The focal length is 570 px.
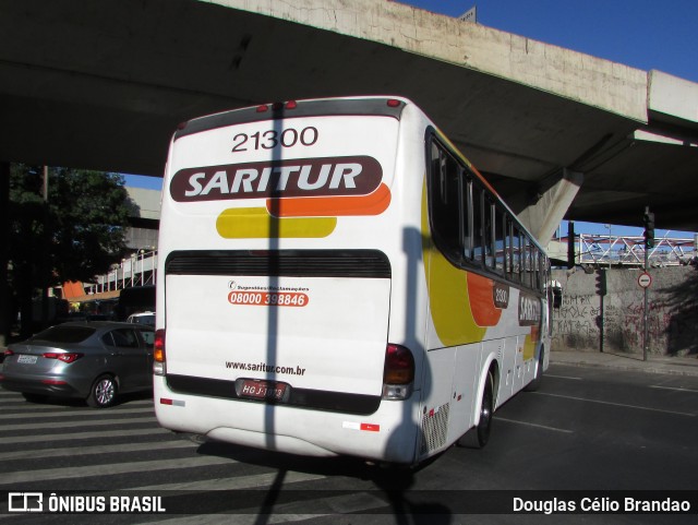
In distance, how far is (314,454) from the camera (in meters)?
4.79

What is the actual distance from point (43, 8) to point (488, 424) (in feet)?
40.7

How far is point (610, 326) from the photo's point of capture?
22984 millimetres

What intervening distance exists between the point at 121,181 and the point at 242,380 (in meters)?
27.4

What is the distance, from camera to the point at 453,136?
19.8 m

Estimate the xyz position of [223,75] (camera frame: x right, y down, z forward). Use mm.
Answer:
(-3368, -4987, 15117)

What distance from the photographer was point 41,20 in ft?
41.1

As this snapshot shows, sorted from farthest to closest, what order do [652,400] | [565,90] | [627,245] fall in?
[627,245] → [565,90] → [652,400]

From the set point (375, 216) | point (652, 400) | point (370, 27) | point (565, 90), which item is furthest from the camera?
point (565, 90)

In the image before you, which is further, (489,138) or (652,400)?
(489,138)

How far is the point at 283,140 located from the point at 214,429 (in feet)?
8.91

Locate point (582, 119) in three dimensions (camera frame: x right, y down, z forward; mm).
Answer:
(8108, -4952, 19594)

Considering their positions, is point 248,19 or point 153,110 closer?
point 248,19

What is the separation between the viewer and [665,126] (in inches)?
842

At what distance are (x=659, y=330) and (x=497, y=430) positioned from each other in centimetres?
1658

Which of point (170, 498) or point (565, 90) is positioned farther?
point (565, 90)

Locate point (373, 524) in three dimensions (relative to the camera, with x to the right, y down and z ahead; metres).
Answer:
(0.20, 2.10, 4.53)

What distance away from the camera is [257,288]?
5.07 metres

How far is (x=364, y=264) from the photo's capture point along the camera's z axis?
15.4 feet

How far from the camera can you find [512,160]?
22.3 m

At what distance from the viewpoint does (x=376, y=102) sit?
4.95m

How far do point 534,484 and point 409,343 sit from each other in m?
2.49

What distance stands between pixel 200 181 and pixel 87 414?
5.52m
